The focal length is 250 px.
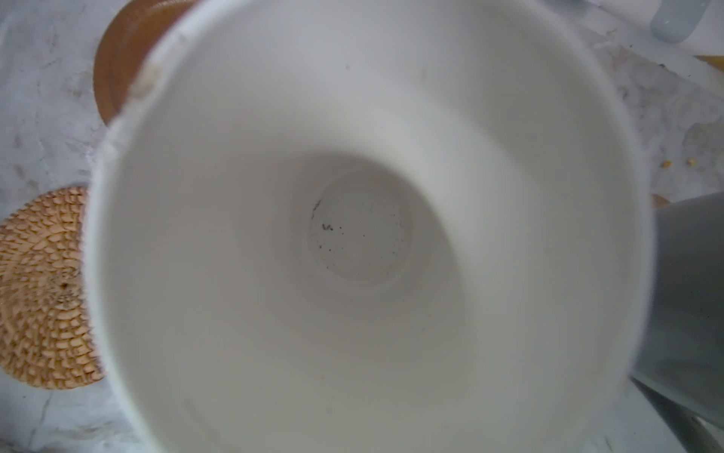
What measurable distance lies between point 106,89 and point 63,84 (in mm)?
41

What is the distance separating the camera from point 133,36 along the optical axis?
15.5 centimetres

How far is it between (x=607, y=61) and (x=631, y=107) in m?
0.032

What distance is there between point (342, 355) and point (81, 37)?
24.8cm

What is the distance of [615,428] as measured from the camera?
14.4cm

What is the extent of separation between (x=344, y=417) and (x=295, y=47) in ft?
0.229

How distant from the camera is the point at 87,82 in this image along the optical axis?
0.535 feet

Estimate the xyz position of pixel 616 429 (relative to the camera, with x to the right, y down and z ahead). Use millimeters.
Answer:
(148, 109, 144)

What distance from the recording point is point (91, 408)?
14.6 cm

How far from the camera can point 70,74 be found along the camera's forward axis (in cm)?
16.3

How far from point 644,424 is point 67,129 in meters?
0.383

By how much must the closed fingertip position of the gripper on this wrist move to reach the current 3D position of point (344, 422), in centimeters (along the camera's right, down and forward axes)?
(-0.2, -1.0, -3.9)

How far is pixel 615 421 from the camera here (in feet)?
0.475

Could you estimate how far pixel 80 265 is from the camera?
0.487ft

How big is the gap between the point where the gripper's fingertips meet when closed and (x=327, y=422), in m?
0.042

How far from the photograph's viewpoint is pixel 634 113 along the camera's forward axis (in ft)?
0.531

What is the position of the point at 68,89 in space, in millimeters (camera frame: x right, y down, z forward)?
(-185, -81, 163)

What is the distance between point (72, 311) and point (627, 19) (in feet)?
1.345

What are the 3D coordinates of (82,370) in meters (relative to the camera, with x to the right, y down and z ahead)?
(-0.155, 0.077, 0.144)

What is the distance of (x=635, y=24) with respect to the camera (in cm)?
18.6
